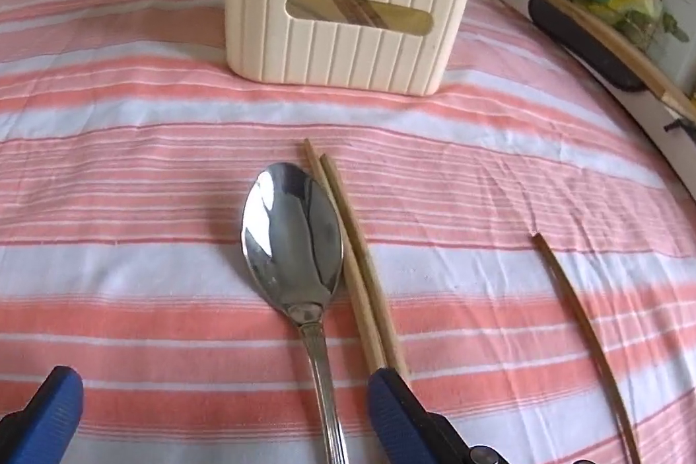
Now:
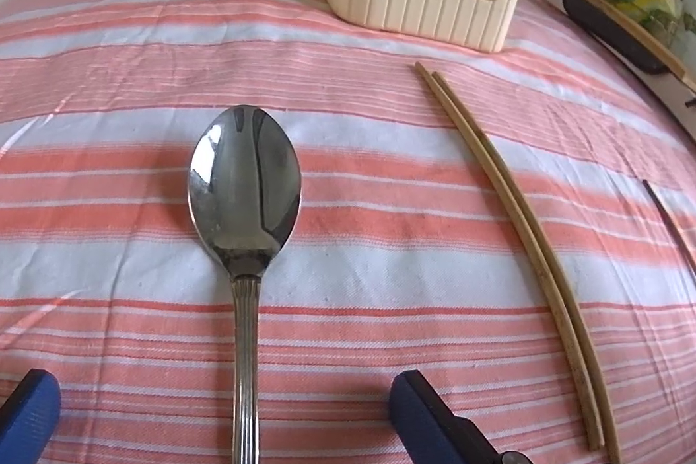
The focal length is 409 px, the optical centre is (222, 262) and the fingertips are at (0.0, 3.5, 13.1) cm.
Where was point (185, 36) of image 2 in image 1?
[48, 125]
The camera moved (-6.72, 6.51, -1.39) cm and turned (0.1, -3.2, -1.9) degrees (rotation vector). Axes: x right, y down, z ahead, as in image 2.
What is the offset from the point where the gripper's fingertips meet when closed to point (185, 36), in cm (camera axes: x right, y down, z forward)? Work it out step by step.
Match in image 1: (48, 125)
Lens distortion: too large to triangulate
Depth by eye ≈ 24.0 cm
Right of the camera ≈ -2.4 cm
Down from the camera ≈ -14.9 cm
From the fingertips = (right, down, depth) - fingertips = (-2.4, -14.9, 24.0) - (0.0, 3.5, 13.1) = (-2.4, -18.4, 10.9) cm
Between the fingers? no
